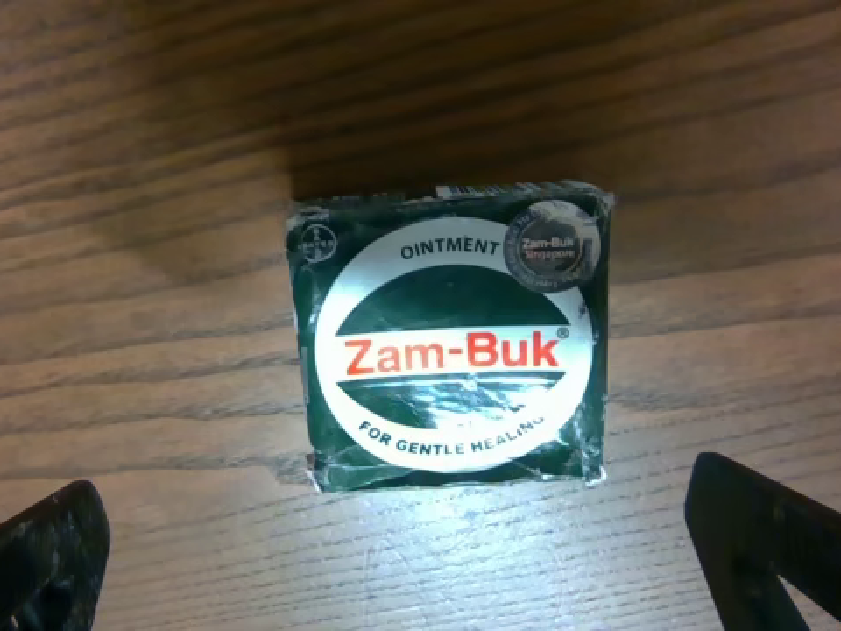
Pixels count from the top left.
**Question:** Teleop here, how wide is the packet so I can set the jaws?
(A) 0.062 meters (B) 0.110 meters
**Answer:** A

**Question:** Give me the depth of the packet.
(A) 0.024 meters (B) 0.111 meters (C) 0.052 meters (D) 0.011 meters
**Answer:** B

